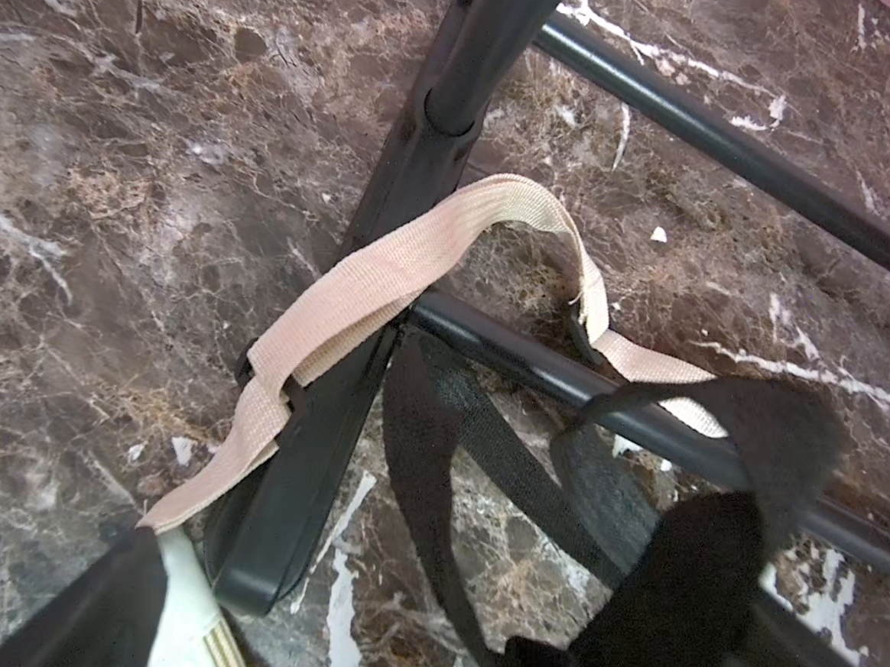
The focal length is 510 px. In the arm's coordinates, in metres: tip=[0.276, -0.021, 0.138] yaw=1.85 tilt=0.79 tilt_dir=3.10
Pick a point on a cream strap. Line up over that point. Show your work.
Cream strap: at (409, 265)
Where the gripper would land: (331, 488)
Offset right in the image ≈ 0.027 m
Offset up in the image ≈ 0.077 m
Image right, in the arm's axes = (cos(yaw), sin(yaw)) = (cos(1.85), sin(1.85)) = (-0.276, 0.961)
Image up, in the arm's axes = (-sin(yaw), cos(yaw)) = (-0.961, -0.276)
Move = offset right × image right + offset up × image up = 0.027 × (-0.276, 0.961) + 0.077 × (-0.961, -0.276) = (-0.081, 0.005) m
Target = tip + move = (0.276, -0.021) + (-0.081, 0.005) = (0.195, -0.016) m
Length of the move = √((-0.081)² + 0.005²) = 0.081 m
Lined up before moving (within 0.02 m)? 0.081 ≥ 0.02, so no
